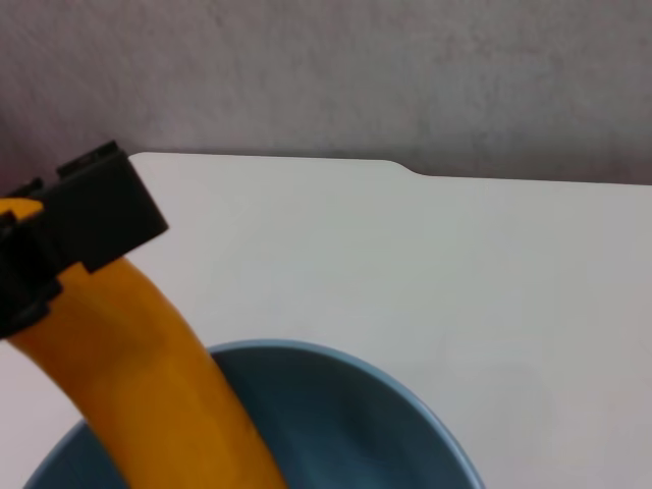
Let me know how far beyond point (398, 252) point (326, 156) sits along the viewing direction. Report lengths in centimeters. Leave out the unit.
16.9
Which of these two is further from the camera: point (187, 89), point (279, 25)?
point (187, 89)
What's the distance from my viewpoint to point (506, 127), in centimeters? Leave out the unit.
51.1
